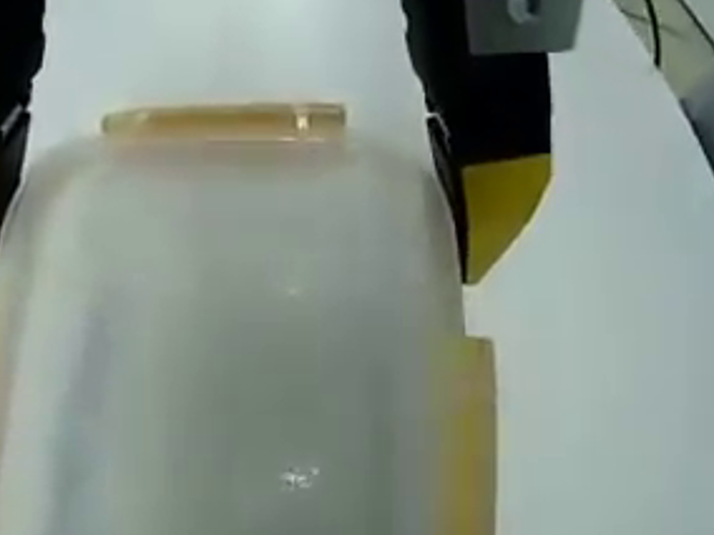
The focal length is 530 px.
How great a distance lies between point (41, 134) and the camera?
0.22 m

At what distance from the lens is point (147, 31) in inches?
10.06

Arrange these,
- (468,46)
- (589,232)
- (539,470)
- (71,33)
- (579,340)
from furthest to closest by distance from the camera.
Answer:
(71,33)
(589,232)
(579,340)
(539,470)
(468,46)

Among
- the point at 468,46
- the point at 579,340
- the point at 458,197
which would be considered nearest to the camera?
the point at 468,46

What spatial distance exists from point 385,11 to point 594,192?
14.3cm

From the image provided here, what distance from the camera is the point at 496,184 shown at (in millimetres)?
107

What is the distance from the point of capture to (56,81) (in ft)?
0.77

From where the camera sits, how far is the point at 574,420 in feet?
0.59

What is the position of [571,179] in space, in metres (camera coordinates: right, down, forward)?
(0.101, -0.044, 0.232)

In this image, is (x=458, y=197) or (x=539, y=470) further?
(x=539, y=470)

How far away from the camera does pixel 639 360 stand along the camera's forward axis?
7.66 inches

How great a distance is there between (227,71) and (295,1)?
0.239 ft

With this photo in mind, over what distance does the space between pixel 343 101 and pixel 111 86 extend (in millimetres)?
110

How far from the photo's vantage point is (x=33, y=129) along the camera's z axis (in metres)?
0.22

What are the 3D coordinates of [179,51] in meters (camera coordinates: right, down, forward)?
(-0.080, -0.114, 0.247)

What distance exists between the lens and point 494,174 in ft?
0.34

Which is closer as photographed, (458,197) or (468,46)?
(468,46)

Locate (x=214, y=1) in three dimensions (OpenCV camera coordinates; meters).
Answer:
(-0.067, -0.156, 0.272)

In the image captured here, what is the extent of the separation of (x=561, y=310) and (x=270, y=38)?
184 mm

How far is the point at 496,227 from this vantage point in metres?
0.12

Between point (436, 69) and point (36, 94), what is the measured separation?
22.7 centimetres

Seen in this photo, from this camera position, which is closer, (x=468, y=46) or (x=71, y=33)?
(x=468, y=46)
